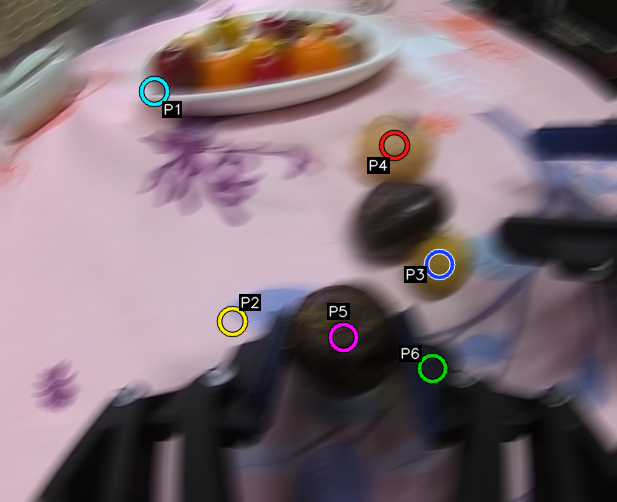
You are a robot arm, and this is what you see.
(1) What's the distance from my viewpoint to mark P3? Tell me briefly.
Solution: Looks like 12.0 centimetres.
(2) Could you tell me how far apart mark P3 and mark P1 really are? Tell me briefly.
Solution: roughly 24.7 centimetres
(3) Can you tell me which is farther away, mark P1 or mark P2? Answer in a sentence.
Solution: Mark P1 is further away.
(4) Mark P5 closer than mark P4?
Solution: yep
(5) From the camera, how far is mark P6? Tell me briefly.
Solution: 8.0 centimetres, roughly.
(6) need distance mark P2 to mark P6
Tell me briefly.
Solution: About 8.8 centimetres apart.
